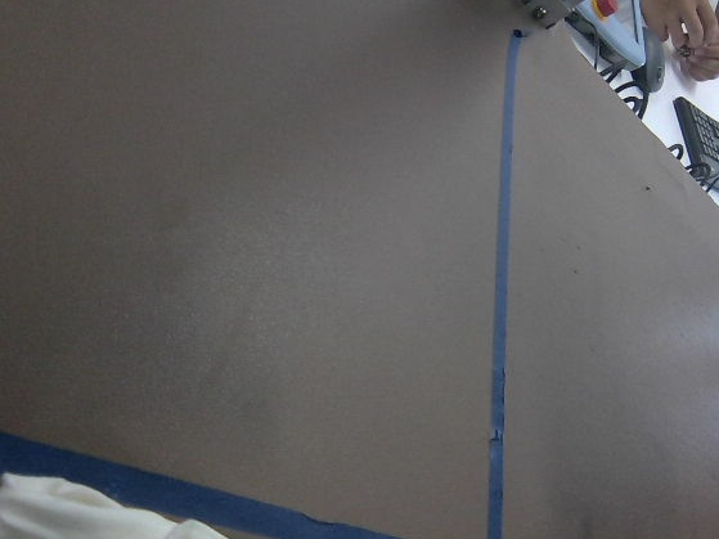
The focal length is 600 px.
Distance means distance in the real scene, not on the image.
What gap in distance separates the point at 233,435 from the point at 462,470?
4.47 inches

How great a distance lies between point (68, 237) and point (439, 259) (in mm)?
170

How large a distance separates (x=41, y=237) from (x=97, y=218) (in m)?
0.02

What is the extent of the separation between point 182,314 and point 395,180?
133mm

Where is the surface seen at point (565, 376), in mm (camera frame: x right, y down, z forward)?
(118, 61, 339)

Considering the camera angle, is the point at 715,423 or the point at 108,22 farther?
the point at 715,423

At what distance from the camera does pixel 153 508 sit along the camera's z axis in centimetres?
17.3

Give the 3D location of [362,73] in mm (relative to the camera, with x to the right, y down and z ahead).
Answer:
(1, -96, 297)

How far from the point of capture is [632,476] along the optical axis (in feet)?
1.16

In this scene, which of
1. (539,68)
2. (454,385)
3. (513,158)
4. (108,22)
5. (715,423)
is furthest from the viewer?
(715,423)

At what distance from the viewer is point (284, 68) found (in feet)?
0.86

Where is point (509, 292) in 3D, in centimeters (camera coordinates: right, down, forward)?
(8.3, 1.3, 32.7)

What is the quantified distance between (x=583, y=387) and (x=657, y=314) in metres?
0.14

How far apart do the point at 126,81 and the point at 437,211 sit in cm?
15.7

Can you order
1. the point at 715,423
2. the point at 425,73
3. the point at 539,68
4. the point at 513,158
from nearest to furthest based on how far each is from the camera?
1. the point at 425,73
2. the point at 513,158
3. the point at 539,68
4. the point at 715,423

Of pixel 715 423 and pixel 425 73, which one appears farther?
pixel 715 423

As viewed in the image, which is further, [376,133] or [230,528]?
[376,133]

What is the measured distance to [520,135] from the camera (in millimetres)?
387

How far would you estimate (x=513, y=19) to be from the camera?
1.400 ft

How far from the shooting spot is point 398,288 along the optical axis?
269 millimetres

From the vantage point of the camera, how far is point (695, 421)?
437 millimetres

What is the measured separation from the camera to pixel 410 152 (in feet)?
1.00

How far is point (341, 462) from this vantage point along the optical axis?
220 mm
